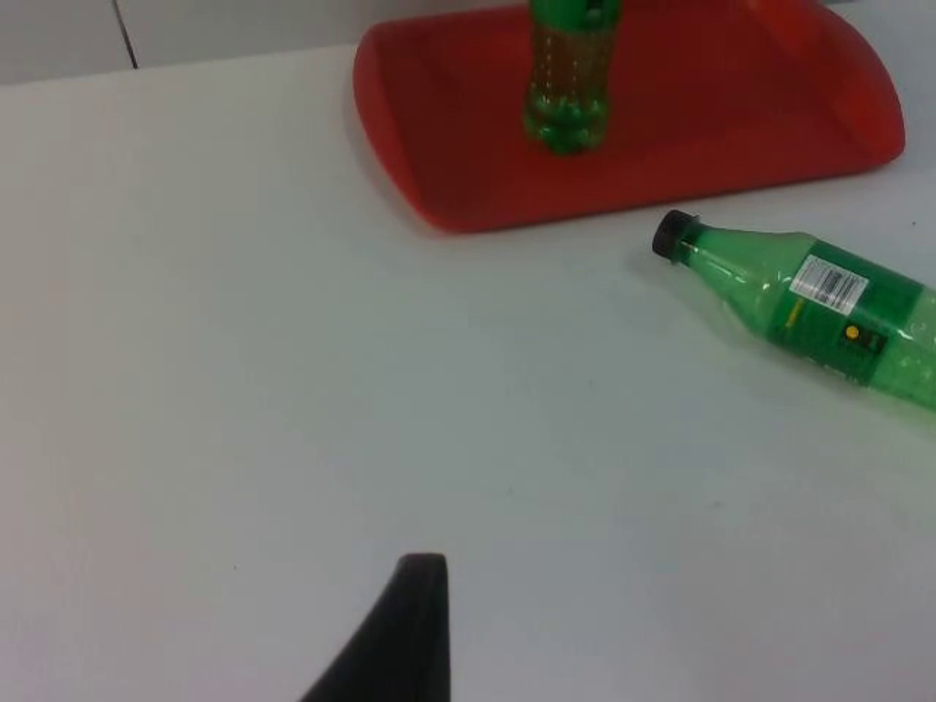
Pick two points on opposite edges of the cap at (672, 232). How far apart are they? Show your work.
Physical size ≈ 2.8 cm
Edge pixels: (659, 255), (684, 214)
Size in pixels = √((684 - 659)² + (255 - 214)²) = 48 px
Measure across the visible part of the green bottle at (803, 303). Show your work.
Physical size ≈ 6.1 cm
Edge pixels: (784, 348), (829, 245)
Size in pixels = √((829 - 784)² + (348 - 245)²) = 112 px
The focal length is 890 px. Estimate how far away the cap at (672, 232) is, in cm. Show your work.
Distance = focal length × physical size / size in pixels = 890 × 2.8 / 48 = 51.9 cm
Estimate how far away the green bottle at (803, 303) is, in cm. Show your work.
Distance = focal length × physical size / size in pixels = 890 × 6.1 / 112 = 48.5 cm
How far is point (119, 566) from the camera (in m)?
0.434
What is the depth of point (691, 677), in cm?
40.2
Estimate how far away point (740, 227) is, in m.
0.596
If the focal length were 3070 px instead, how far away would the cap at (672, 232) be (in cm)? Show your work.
Distance = focal length × physical size / size in pixels = 3070 × 2.8 / 48 = 179.1 cm
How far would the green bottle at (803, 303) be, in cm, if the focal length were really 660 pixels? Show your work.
Distance = focal length × physical size / size in pixels = 660 × 6.1 / 112 = 35.9 cm
